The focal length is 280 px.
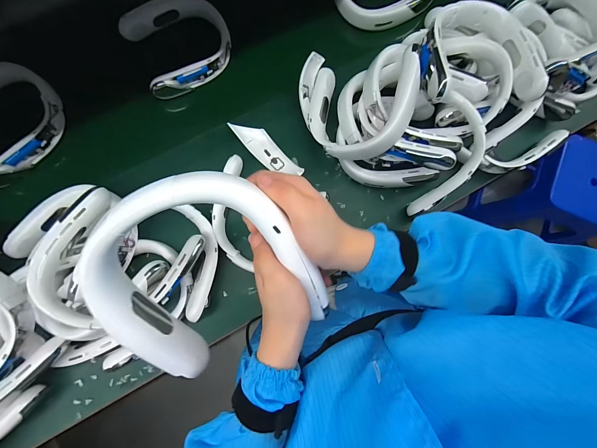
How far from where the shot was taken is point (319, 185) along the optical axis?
0.60 m

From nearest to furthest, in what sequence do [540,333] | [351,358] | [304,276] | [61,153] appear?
[540,333] → [304,276] → [351,358] → [61,153]

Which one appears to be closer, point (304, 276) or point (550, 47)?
point (304, 276)

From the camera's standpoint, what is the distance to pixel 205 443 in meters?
0.26

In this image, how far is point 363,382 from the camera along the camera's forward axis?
0.25 m

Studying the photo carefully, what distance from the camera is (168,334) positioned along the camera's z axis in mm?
285

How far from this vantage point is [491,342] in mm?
202

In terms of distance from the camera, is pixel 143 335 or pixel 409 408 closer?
pixel 409 408

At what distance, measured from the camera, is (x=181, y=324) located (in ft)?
1.00

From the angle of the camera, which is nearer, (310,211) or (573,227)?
(310,211)

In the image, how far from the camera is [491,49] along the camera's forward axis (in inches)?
20.08

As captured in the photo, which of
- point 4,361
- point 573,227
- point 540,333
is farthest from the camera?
point 573,227

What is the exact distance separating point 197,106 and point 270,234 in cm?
67.0

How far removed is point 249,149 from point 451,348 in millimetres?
499

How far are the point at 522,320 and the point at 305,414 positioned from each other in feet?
0.61

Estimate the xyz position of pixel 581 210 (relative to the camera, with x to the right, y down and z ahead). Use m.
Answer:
(1.094, -0.051, 1.075)

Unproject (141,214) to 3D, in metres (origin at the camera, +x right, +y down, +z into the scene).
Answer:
(-0.117, -0.007, 0.207)

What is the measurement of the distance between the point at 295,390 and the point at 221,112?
758 millimetres

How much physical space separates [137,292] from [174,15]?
2.075ft

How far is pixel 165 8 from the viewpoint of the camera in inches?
23.20

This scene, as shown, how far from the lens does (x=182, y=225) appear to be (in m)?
0.54

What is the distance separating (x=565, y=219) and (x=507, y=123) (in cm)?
95.8

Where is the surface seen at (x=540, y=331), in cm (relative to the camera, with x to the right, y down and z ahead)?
(15.9, 7.1, 18.3)
